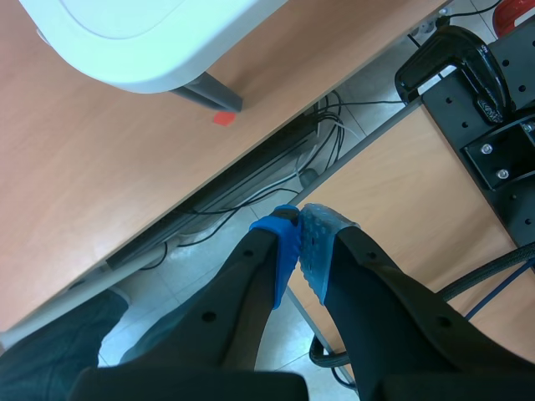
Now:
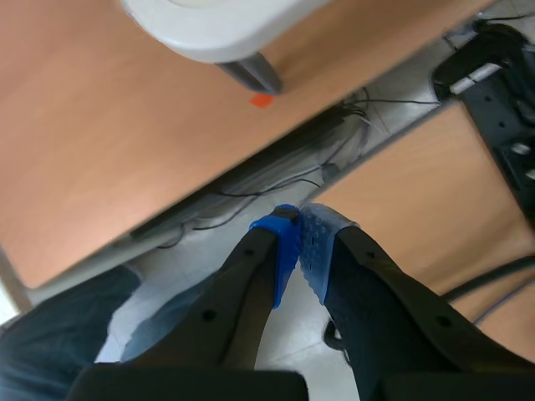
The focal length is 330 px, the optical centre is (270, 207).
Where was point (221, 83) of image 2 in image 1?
[181, 103]
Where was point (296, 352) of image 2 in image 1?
[292, 361]
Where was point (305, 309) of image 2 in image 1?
[299, 318]
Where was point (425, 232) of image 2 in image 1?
[401, 239]
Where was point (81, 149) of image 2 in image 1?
[43, 181]
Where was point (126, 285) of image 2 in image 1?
[114, 309]
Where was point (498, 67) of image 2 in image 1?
[454, 68]
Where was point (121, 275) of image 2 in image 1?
[108, 299]
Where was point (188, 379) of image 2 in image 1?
on the gripper
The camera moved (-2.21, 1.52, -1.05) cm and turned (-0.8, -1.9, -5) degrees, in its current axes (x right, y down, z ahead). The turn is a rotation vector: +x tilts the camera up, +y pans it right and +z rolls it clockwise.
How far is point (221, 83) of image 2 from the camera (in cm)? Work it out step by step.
In image 1: (181, 103)
Lens distortion: small
With the camera's turn undone = (181, 103) rotated by (0.8, 1.9, 5) degrees = (202, 92)
Shift in x = 202 - 221 = -19 px
Pixels from centre = 202 - 270 = -68 px
Depth = (focal length · move right - pixels from centre · move ahead) / shift = (330 · (-2.21) - (-68) · (-1.05)) / (-19) = (-729.3 - 71.4) / (-19) = -800.7 / (-19) = 42.1 cm
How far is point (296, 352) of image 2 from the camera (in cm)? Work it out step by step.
In image 1: (292, 361)
Lens distortion: small
With the camera's turn undone = (292, 361) rotated by (0.8, 1.9, 5) degrees = (290, 358)
Shift in x = 290 - 296 = -6 px, too small to triangulate
Estimated depth ≈ 124.6 cm
